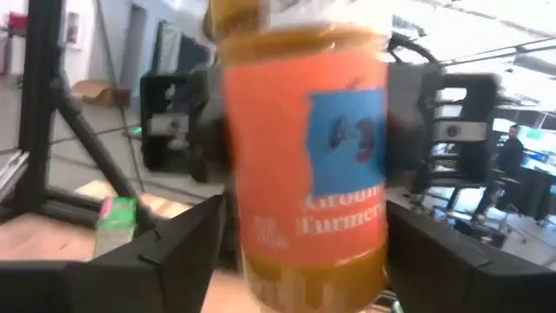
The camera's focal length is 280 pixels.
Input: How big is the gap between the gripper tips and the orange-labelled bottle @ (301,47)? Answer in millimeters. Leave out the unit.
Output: 66
